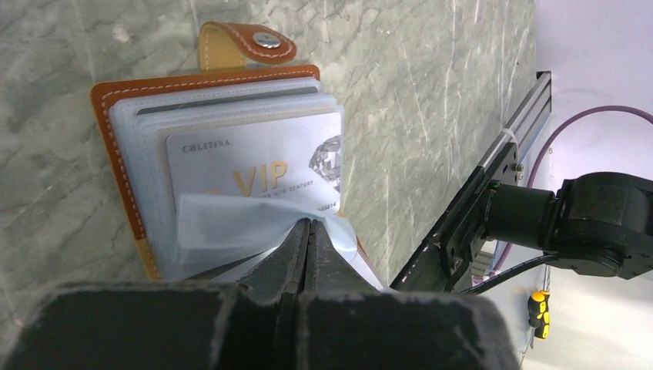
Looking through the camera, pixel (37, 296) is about 0.110 m away.
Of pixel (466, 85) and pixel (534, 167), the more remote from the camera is pixel (534, 167).
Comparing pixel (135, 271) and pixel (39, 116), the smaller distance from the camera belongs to pixel (39, 116).
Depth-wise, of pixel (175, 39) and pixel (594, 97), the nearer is pixel (175, 39).
